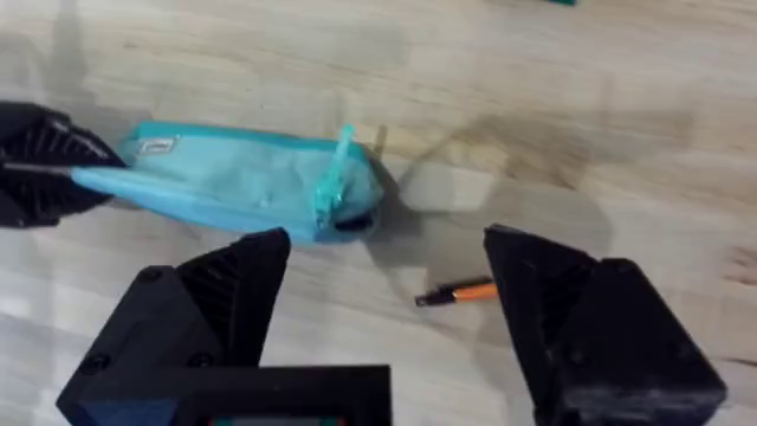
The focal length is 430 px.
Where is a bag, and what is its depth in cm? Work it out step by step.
Position in the image: (225, 184)
Opposite edges: (73, 180), (378, 184)
Size in pixels = √((378 − 73)² + (184 − 180)²) = 305 px
Actual size ≈ 21.7 cm
Depth = focal length × actual size ÷ size in pixels = 430 × 21.7 ÷ 305 = 30.6 cm
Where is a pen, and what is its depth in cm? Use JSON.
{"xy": [457, 294], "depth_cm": 35.1}
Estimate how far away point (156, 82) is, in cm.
39.3
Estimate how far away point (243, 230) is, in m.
0.298
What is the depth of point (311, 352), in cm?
38.9
